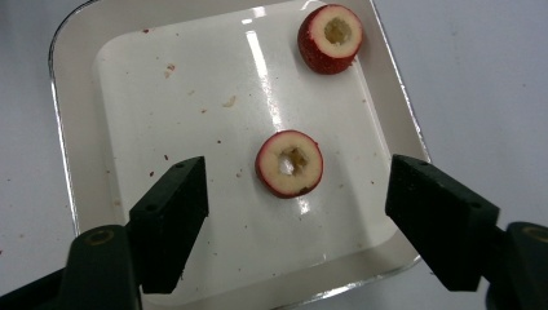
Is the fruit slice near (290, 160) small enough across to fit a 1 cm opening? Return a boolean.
False

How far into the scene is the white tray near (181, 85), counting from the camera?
13.8 cm.

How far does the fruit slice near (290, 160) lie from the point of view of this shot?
Its depth is about 12.2 cm.

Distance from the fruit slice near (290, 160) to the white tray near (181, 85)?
Estimated: 6.6 cm.

